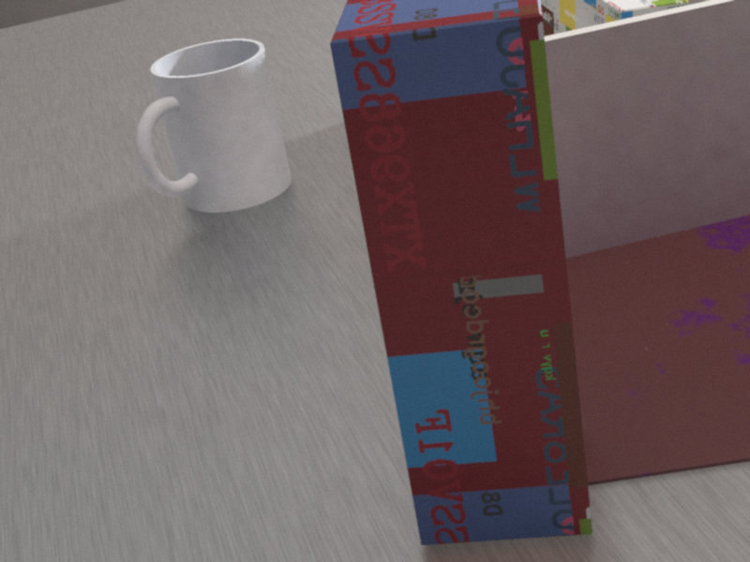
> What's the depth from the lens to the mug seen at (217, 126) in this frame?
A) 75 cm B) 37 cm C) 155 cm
A
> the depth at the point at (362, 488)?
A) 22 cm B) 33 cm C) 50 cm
C
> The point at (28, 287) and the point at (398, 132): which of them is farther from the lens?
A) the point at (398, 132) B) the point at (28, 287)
B
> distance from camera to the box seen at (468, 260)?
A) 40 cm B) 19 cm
A
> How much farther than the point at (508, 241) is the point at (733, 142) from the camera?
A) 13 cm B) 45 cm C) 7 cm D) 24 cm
D
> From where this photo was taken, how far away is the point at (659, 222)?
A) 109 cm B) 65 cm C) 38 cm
B
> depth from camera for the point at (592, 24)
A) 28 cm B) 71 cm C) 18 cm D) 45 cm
B
